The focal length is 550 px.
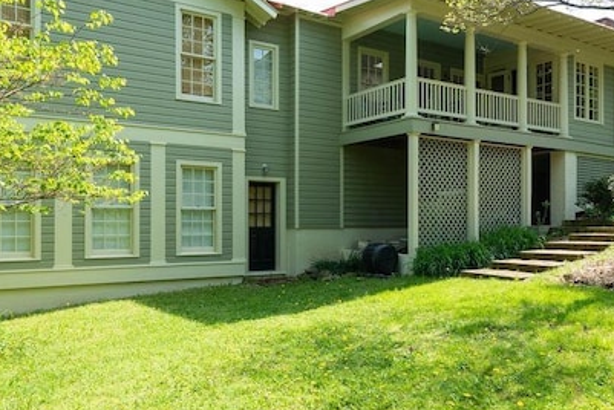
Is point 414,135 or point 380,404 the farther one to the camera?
point 414,135

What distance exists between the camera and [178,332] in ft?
23.8

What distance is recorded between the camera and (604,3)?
29.2 ft

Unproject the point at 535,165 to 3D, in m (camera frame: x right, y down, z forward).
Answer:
(7.00, -1.22, 17.18)

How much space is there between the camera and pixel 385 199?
14.5m

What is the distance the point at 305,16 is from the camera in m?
12.7

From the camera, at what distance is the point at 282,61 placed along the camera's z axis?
12822mm

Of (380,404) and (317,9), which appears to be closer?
(380,404)

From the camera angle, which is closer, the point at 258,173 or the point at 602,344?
the point at 602,344

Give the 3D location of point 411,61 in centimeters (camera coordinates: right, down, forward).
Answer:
(218, -301, 1152)

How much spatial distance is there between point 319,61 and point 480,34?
4.19 m

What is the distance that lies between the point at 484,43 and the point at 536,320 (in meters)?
10.5

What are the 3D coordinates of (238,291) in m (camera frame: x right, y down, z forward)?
(-1.31, 1.63, 10.64)

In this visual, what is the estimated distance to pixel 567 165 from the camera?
48.5 feet

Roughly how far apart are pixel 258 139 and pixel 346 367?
7.92 metres

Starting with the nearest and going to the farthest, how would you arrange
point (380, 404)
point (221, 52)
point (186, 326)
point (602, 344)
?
point (380, 404), point (602, 344), point (186, 326), point (221, 52)

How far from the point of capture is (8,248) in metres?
9.36

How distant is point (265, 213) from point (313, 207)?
44.8 inches

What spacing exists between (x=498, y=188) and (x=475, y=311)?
6920mm

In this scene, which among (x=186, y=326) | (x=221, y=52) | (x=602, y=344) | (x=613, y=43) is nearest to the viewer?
(x=602, y=344)

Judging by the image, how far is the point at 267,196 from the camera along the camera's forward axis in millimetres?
13165

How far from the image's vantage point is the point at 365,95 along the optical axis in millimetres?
13010

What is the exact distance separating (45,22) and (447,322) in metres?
8.22
